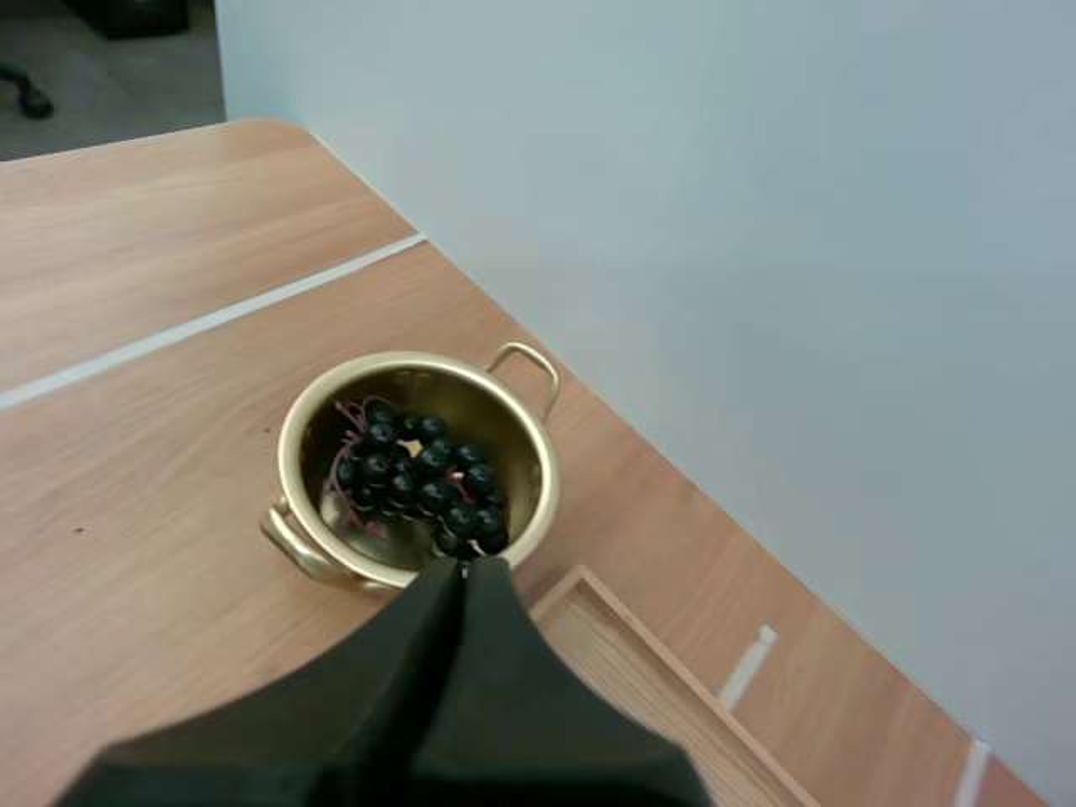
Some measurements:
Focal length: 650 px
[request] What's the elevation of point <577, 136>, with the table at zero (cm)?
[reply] 17.9 centimeters
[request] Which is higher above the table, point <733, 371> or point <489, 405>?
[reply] point <733, 371>
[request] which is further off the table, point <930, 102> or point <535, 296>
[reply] point <930, 102>
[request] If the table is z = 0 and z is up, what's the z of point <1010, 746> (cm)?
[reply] 1.9 centimeters
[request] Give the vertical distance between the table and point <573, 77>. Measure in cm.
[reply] 21.1 centimeters
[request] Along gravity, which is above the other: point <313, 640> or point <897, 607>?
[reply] point <897, 607>
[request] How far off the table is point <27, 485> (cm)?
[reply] 0.0 centimeters
